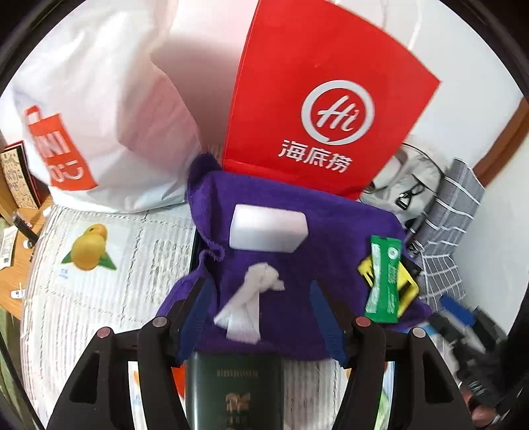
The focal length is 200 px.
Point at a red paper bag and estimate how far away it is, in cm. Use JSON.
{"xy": [317, 99], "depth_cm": 17.1}
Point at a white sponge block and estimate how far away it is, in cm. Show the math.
Position in the image: (268, 232)
Edges: (230, 225), (307, 235)
Apparent span = sqrt((307 - 230)^2 + (235 - 225)^2) = 78 px
Physical span ≈ 8.3 cm
Distance = focal length * physical span / apparent span = 200 * 8.3 / 78 = 21.3 cm
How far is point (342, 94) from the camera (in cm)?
16.3
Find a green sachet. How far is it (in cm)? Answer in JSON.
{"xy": [384, 281], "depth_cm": 24.3}
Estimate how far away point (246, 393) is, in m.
0.115
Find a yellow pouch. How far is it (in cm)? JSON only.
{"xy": [408, 291], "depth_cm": 23.8}
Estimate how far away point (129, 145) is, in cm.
12.4
